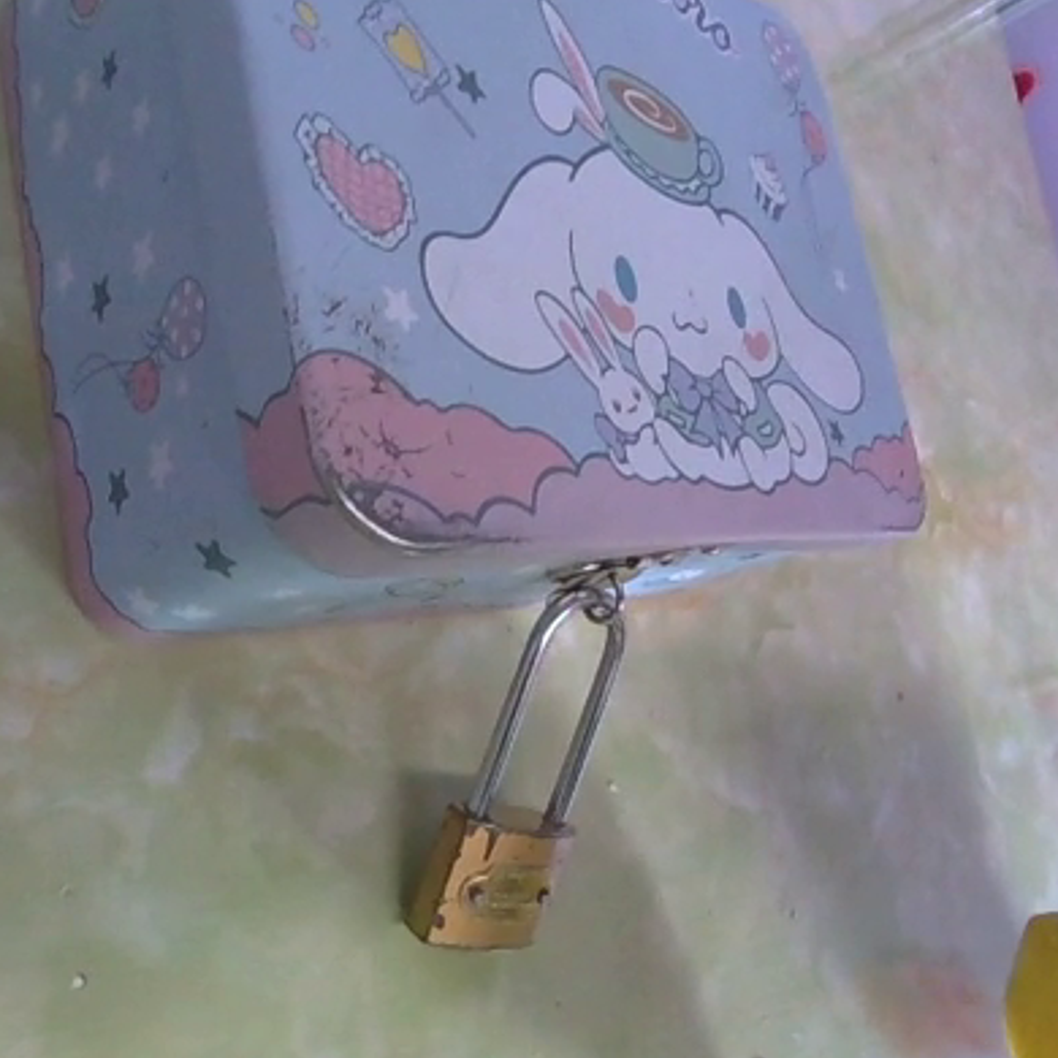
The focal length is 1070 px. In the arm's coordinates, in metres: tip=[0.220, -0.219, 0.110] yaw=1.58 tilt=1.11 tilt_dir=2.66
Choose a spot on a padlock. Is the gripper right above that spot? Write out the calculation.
Padlock: at (484, 891)
Spot straight below the gripper: (35, 934)
Gap right in the image ≈ 0.077 m
Gap up in the image ≈ 0.012 m
Image right, in the arm's axes = (cos(yaw), sin(yaw)) = (cos(1.58), sin(1.58)) = (-0.009, 1.000)
Image up, in the arm's axes = (-sin(yaw), cos(yaw)) = (-1.000, -0.009)
Move = gap right · image right + gap up · image up = 0.077 · (-0.009, 1.000) + 0.012 · (-1.000, -0.009) = (-0.013, 0.077) m
New position = tip + move = (0.220, -0.219) + (-0.013, 0.077) = (0.207, -0.142) m
Distance to move = √((-0.013)² + 0.077²) = 0.078 m
Lined up (within 0.02 m)? 0.078 ≥ 0.02, so no
